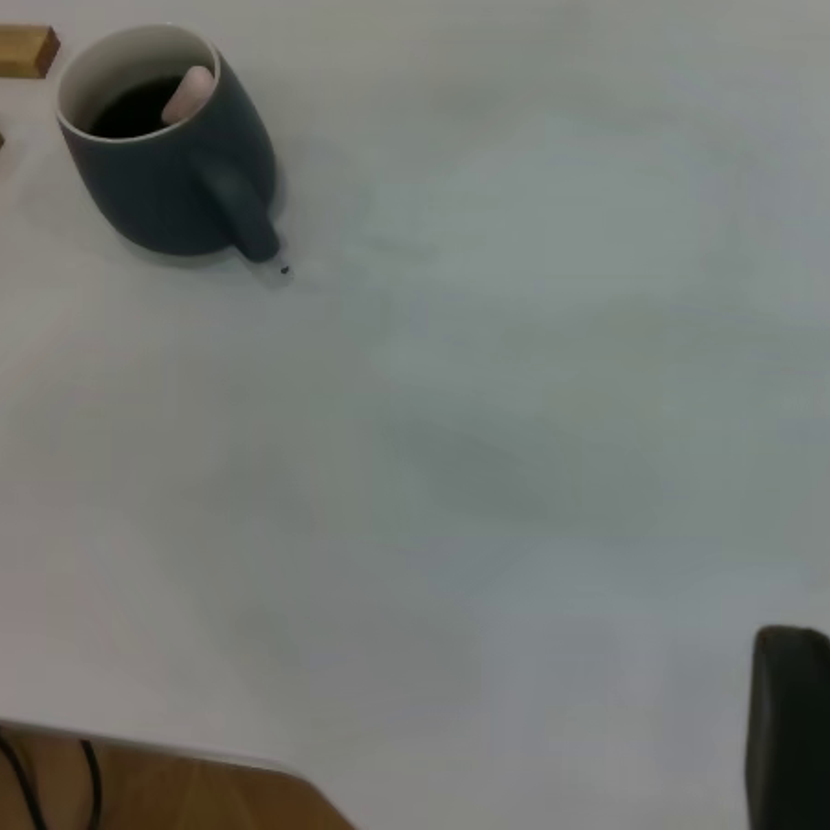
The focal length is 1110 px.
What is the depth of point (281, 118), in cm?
65.1
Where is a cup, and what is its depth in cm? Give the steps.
Pixel: (169, 169)
Edges: (89, 191), (259, 116)
Size in the image = √((259 − 89)² + (191 − 116)²) = 186 px
True size ≈ 9.3 cm
Depth = focal length × true size ÷ size in the image = 1110 × 9.3 ÷ 186 = 55.5 cm
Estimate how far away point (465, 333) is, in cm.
57.3
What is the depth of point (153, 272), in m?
0.601
